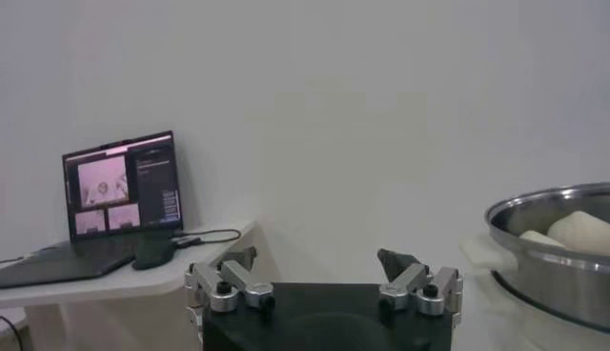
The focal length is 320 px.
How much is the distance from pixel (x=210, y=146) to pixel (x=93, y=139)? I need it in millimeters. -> 365 millimeters.
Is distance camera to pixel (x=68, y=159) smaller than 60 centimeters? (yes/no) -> No.
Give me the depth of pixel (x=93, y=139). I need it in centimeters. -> 88.2 centimeters.
